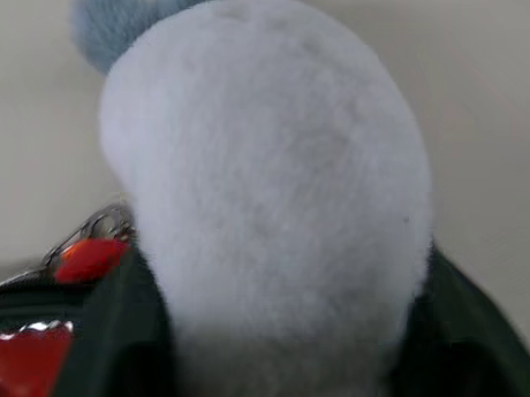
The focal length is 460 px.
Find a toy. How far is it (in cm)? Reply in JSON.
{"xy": [265, 150], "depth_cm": 5.9}
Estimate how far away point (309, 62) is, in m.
0.064
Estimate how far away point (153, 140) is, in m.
0.066
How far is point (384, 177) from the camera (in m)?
0.060
